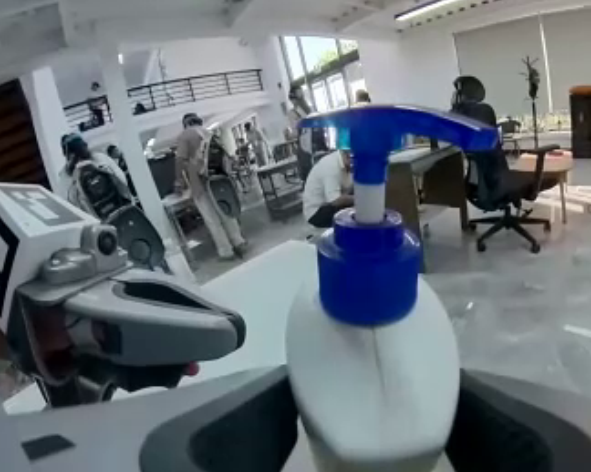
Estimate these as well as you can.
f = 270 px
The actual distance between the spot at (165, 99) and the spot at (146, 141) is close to 142 cm.
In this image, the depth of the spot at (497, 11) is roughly 318 cm.
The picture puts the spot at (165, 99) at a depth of 814 cm.
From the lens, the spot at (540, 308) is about 98 cm away.
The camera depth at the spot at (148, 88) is 766 cm.
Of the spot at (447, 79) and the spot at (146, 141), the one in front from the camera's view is the spot at (447, 79).
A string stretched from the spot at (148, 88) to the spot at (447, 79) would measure 812 cm.
